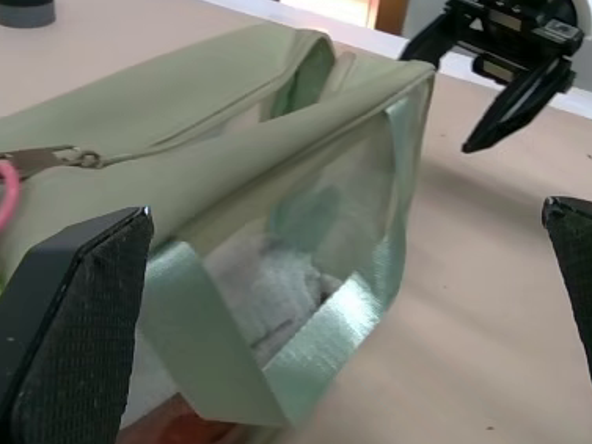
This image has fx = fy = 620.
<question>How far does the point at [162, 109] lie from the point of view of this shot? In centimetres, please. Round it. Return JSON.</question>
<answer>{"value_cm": 22}</answer>
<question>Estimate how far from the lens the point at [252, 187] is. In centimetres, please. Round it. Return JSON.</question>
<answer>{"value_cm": 20}</answer>
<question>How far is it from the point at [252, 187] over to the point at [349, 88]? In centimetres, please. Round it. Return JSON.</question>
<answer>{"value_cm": 8}</answer>
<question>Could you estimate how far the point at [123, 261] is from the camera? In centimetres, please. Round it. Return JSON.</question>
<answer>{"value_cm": 9}</answer>
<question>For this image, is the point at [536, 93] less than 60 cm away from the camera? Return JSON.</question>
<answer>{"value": true}</answer>
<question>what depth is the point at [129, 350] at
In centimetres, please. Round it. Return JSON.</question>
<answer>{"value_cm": 9}</answer>
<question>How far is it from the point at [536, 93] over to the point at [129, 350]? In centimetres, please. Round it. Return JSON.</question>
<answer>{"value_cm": 29}</answer>
